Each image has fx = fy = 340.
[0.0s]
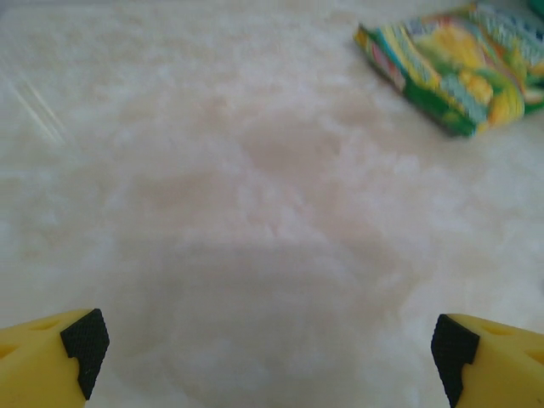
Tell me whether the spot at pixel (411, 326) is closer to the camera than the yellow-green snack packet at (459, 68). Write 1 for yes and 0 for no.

1

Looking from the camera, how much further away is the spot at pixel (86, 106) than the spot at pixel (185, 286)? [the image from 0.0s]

8.9 cm

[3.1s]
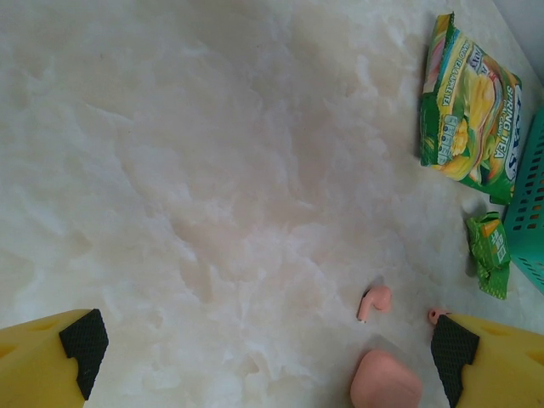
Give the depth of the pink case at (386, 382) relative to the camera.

23.0 cm

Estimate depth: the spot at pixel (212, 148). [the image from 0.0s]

24.0 cm

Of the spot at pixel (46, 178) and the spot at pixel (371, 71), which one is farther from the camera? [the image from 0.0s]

The spot at pixel (371, 71)

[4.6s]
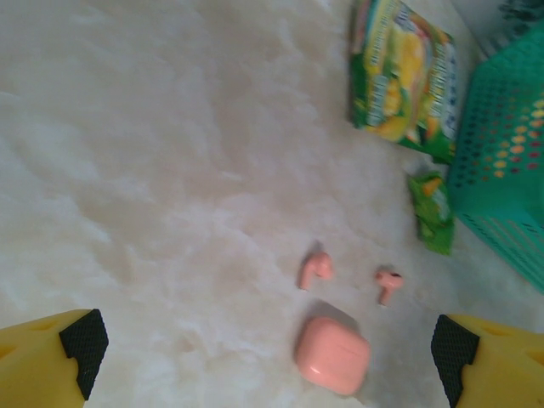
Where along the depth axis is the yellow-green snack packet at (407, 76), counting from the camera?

28.8 cm

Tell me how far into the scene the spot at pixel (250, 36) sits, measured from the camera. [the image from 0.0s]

32.2 cm

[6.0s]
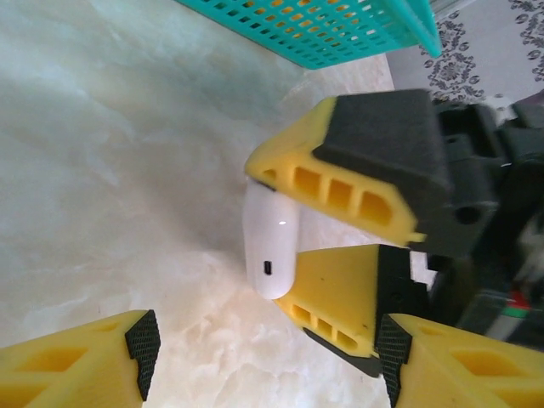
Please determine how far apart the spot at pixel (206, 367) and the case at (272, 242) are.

7.9 cm

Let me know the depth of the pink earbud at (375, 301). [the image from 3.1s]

24.6 cm

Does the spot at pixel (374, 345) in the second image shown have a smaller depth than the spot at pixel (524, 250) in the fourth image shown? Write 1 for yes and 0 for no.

0

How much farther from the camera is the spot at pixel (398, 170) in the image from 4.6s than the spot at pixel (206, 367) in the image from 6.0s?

15.4 cm

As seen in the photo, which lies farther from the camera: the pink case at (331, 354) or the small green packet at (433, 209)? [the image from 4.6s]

The small green packet

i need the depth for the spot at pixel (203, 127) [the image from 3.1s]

19.7 cm

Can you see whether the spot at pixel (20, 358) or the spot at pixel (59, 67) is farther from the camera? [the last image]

The spot at pixel (59, 67)

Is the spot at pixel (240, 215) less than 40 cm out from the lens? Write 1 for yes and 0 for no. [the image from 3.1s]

1

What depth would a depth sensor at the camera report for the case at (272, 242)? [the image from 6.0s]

12.7 cm

